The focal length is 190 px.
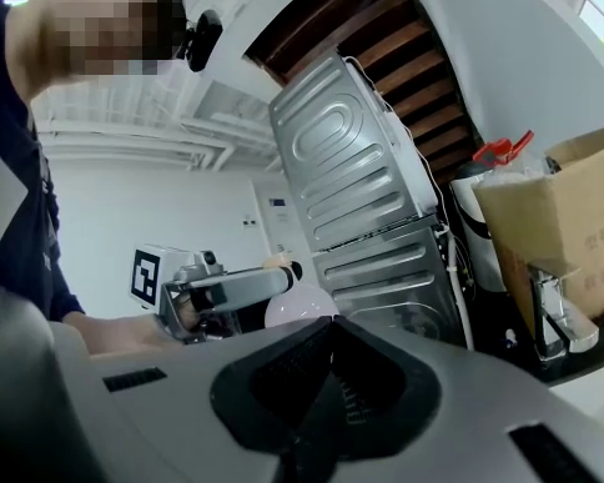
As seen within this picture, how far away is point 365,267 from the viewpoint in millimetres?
653

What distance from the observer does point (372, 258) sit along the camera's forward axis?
2.057ft

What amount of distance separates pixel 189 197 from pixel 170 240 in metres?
0.486

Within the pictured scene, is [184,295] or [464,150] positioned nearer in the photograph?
[184,295]

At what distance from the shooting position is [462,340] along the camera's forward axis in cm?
45.6

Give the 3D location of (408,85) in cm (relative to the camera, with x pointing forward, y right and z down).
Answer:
(106.9, 83.3, -127.7)

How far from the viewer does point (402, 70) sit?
99.9 cm

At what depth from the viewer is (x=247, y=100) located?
5.242ft

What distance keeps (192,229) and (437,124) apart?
2.564 m

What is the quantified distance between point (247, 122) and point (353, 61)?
1.374 m

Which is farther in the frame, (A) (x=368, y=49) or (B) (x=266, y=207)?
(B) (x=266, y=207)

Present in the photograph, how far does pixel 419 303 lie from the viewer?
538mm

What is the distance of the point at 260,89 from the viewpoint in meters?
1.311

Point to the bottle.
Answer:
[296,301]

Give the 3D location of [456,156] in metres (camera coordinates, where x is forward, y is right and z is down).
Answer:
(1.481, 1.642, -0.897)

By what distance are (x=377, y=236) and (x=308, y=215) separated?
0.999 ft

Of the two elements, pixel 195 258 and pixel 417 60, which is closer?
pixel 195 258

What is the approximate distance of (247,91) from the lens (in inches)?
51.43
